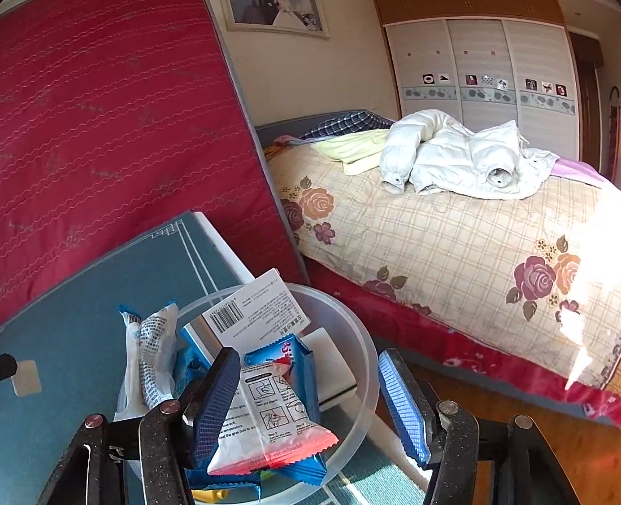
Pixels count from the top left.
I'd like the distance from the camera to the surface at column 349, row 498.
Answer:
about 12.6 cm
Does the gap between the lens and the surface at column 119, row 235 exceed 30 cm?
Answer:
yes
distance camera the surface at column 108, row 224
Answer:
about 61.8 cm
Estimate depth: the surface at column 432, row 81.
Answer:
about 267.9 cm
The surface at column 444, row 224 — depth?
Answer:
about 77.9 cm
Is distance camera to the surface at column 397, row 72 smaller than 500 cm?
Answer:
yes
